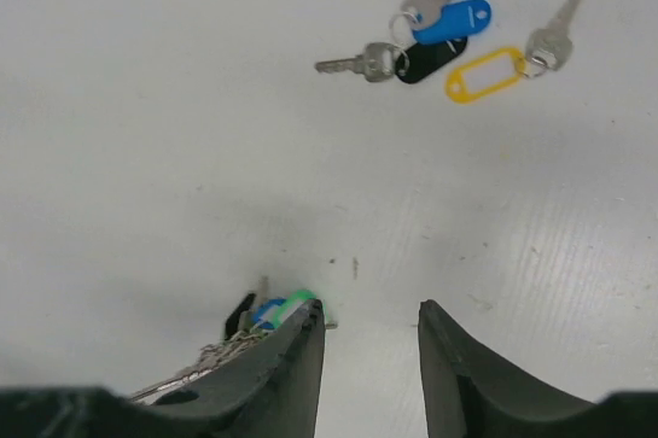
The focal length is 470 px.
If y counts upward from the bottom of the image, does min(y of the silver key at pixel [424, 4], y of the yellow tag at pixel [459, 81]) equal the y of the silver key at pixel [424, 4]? no
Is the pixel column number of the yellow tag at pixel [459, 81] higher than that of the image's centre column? yes
